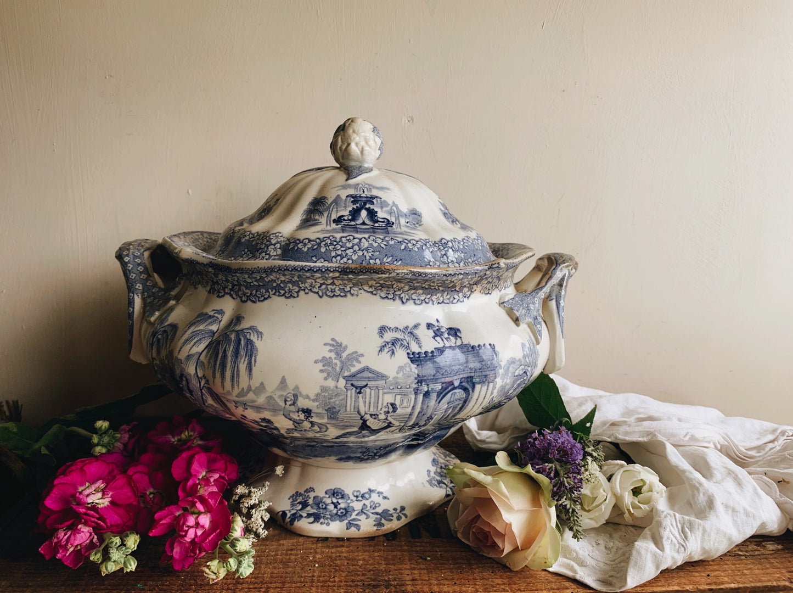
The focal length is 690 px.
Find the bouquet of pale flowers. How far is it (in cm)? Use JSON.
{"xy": [546, 487], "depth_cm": 47.9}
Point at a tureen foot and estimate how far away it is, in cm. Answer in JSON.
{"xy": [358, 494], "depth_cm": 52.9}
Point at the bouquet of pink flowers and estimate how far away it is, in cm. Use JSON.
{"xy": [152, 502], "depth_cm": 47.6}
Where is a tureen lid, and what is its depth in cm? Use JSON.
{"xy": [354, 215], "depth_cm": 48.6}
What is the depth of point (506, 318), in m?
0.50
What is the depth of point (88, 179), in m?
0.67
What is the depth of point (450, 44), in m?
0.68
